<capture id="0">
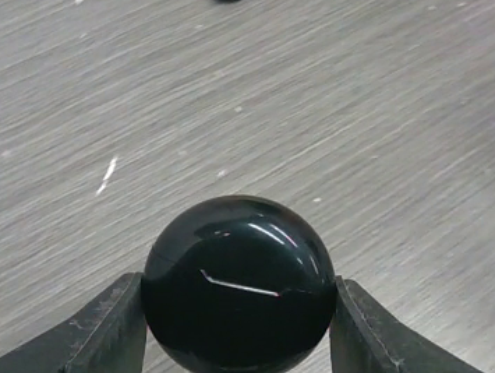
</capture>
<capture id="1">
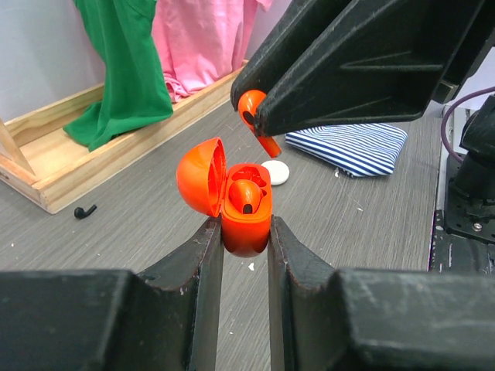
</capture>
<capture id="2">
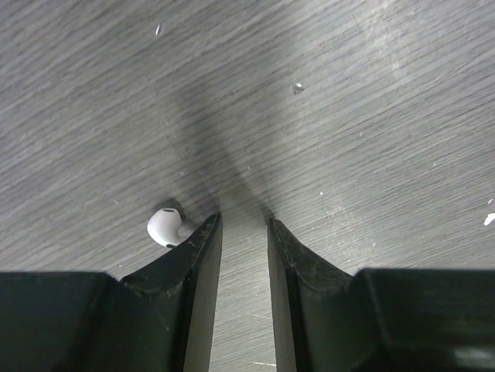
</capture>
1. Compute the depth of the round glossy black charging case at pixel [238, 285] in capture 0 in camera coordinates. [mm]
129 millimetres.
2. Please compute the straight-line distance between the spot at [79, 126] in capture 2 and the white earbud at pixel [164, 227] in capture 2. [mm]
54 millimetres.
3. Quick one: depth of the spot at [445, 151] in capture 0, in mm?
318 millimetres.
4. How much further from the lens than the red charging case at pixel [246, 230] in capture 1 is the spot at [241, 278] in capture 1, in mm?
241 millimetres.
